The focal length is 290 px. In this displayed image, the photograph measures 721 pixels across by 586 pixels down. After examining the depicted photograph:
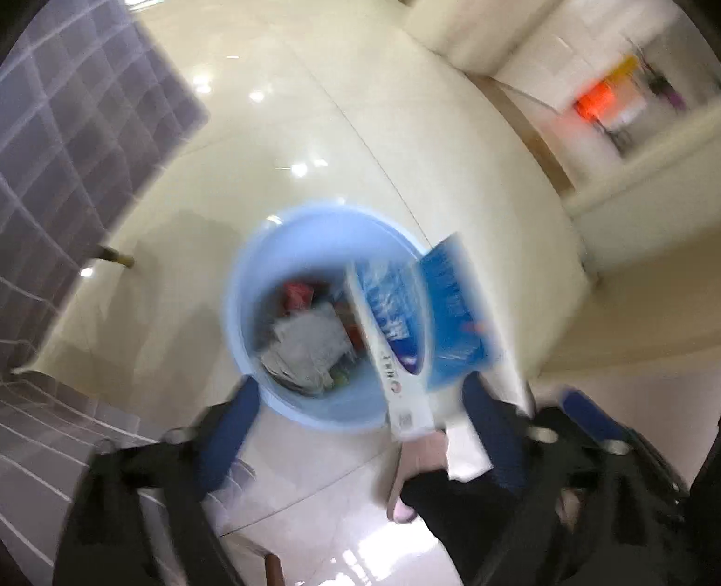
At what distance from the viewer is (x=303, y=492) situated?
43.5 cm

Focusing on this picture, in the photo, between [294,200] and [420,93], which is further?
[420,93]

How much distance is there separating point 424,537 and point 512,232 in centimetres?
86.1

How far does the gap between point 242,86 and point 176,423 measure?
86.8 cm

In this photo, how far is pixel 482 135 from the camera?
869mm

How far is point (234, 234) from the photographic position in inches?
20.57

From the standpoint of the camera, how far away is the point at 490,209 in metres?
0.757

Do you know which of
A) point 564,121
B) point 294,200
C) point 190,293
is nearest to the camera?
point 190,293

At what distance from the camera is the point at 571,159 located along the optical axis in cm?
114.5

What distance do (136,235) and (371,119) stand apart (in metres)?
0.677

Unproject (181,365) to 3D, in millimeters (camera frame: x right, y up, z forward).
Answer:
(-326, -128, 433)

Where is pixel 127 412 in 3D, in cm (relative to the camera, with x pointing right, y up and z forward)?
(-44.1, -22.0, 37.1)

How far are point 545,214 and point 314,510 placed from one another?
112.8 cm

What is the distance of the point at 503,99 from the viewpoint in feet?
3.468

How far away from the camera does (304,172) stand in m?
0.604

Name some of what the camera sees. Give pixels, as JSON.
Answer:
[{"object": "pale blue bin", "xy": [246, 315]}, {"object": "grey checked cloth", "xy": [55, 175]}, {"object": "crumpled paper", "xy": [306, 348]}]

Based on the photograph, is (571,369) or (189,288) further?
(571,369)

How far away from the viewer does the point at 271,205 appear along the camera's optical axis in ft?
1.839
